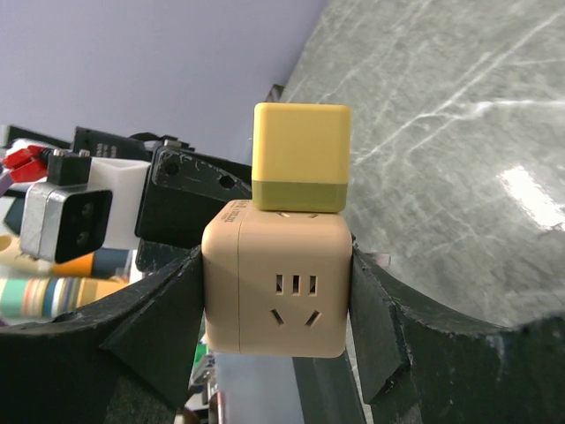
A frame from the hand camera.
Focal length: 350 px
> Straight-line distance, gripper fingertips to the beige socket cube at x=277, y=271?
2.3 cm.
